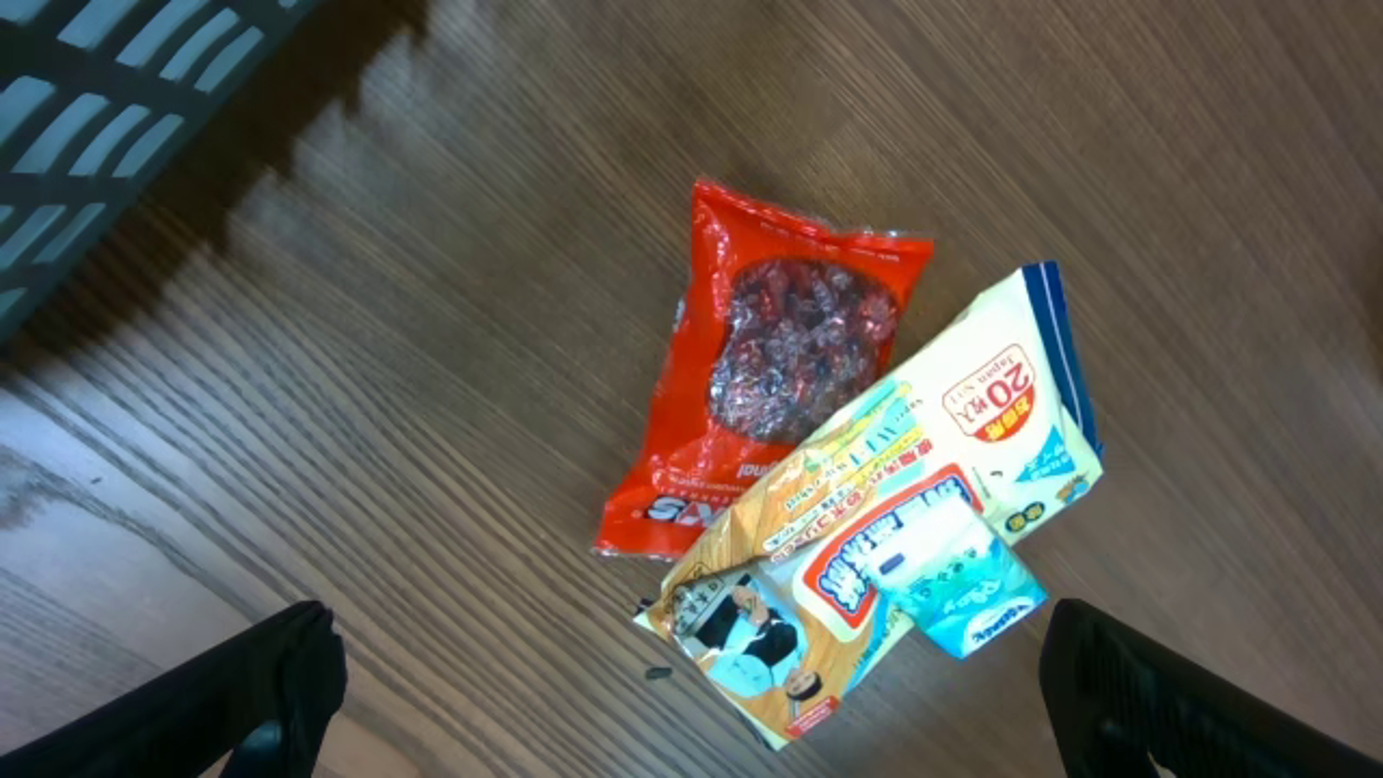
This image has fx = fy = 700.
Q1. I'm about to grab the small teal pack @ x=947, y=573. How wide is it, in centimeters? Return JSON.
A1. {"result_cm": 5.1}

